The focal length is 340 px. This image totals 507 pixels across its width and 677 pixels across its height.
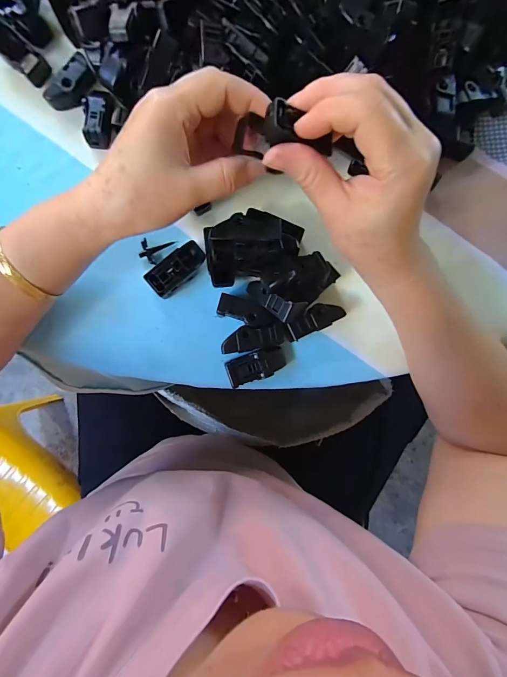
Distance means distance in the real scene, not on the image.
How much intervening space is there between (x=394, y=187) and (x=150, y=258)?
191mm

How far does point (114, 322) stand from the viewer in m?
0.28

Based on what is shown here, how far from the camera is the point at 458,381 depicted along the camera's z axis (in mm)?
263

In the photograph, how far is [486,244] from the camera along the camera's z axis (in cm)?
31.7

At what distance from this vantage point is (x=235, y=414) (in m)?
0.61

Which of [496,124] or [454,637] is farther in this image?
[496,124]

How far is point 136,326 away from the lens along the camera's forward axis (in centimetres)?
27.9

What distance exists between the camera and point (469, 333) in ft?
0.83

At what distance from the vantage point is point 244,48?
10.21 inches

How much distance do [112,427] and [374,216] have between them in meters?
0.52

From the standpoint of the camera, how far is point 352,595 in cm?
21.3

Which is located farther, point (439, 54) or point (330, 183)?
point (439, 54)

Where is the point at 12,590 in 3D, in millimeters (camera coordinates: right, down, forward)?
(-119, 124, 168)

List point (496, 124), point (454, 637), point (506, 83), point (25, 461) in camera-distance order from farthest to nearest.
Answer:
point (25, 461), point (496, 124), point (506, 83), point (454, 637)

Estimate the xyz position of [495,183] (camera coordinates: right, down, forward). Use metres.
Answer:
(0.209, -0.133, 0.294)

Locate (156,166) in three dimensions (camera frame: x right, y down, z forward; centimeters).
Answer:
(-5.4, -9.4, 18.8)

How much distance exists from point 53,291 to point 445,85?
337 millimetres

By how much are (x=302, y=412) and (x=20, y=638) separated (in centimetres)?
47.2

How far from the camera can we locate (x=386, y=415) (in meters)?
0.53

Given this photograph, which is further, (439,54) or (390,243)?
(439,54)

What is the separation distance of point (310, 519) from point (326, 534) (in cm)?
1.8

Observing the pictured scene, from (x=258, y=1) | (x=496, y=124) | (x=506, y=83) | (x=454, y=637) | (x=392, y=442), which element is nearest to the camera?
(x=454, y=637)

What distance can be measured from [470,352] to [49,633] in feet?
0.99
